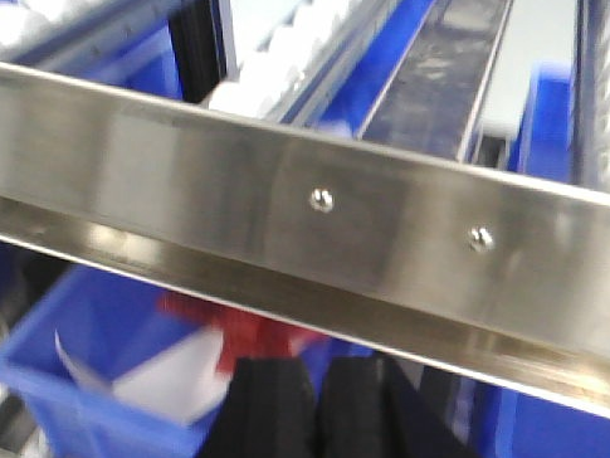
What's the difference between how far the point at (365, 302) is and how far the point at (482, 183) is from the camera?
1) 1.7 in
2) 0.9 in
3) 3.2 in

3) 3.2 in

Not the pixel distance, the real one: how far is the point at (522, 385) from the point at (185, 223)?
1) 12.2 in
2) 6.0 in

2) 6.0 in

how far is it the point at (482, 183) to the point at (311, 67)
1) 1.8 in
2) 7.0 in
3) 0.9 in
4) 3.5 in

2) 7.0 in

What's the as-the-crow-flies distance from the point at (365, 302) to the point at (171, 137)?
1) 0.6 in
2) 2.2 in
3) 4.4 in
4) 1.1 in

3) 4.4 in

